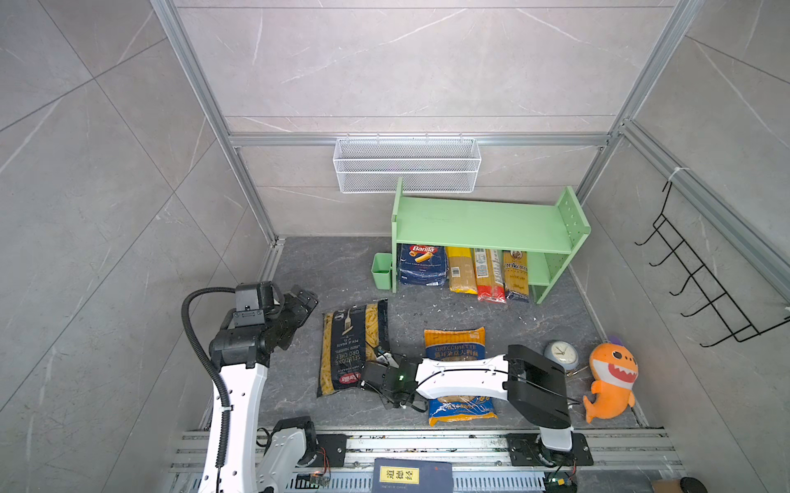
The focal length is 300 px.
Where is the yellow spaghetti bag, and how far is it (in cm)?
(461, 260), 95.5 cm
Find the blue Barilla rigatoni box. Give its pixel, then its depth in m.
(424, 264), 0.900 m
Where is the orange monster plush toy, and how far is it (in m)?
(614, 366), 0.801 m
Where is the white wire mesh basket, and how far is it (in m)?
(428, 168), 0.900 m
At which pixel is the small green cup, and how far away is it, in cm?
(381, 268), 109.0 cm
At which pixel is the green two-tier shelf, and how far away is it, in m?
(537, 229), 0.921 m
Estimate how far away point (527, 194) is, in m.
1.10
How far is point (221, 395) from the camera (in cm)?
41.9
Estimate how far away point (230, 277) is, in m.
0.99
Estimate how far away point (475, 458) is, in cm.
74.5
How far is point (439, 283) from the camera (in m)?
0.91
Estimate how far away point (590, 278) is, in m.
1.10
